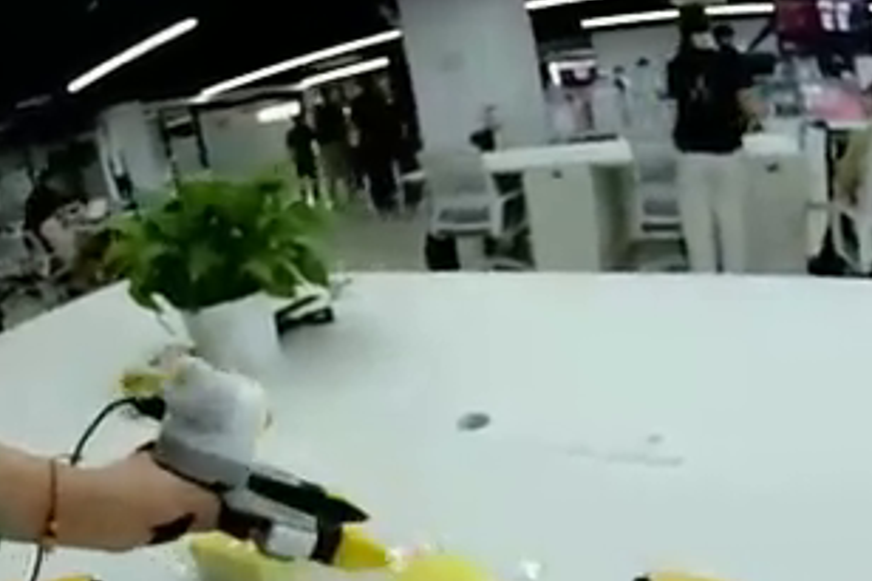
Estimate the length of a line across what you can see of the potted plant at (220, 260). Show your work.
Real size ≈ 26.1 cm
Endpoints: (179, 311), (286, 182)
Size in pixels = √((286 - 179)² + (311 - 182)²) = 168 px
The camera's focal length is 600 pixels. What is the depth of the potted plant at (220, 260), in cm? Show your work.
Depth = focal length · real size / size in pixels = 600 · 26.1 / 168 = 93.2 cm
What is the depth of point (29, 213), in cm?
501.0
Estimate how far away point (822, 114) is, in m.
2.395
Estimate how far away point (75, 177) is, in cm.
512.8
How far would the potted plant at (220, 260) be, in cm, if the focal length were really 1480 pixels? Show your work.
Depth = focal length · real size / size in pixels = 1480 · 26.1 / 168 = 229.9 cm
